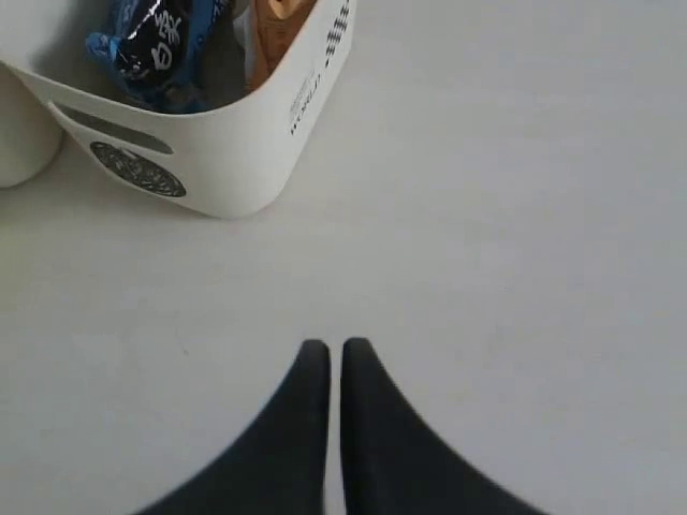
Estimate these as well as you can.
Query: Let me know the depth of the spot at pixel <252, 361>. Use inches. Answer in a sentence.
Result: The distance from the camera to the spot at pixel <252, 361> is 14.2 inches.
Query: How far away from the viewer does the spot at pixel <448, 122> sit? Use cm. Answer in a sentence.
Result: The estimated depth of the spot at pixel <448, 122> from the camera is 43.8 centimeters.
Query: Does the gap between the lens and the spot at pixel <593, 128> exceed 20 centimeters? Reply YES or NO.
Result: YES
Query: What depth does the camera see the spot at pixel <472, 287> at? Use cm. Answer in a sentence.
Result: The camera is separated from the spot at pixel <472, 287> by 38.1 centimeters.
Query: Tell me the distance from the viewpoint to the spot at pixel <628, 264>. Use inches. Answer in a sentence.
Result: The estimated depth of the spot at pixel <628, 264> from the camera is 15.3 inches.
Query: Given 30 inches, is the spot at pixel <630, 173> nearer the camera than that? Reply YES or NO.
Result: YES
